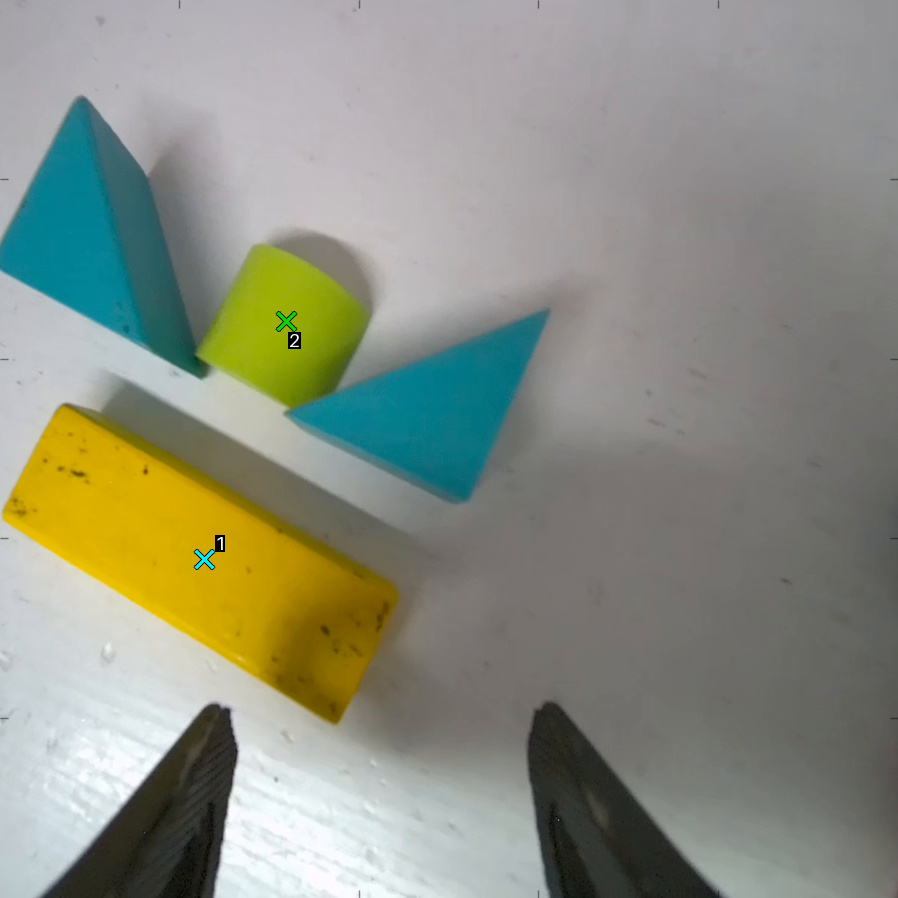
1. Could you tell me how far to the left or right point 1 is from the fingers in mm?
left by 41
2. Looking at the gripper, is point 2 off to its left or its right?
left
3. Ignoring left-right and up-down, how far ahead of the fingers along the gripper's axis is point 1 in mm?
28
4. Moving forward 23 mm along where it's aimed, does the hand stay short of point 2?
yes
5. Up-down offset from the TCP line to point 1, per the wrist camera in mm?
up by 15
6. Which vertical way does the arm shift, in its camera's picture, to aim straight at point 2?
up
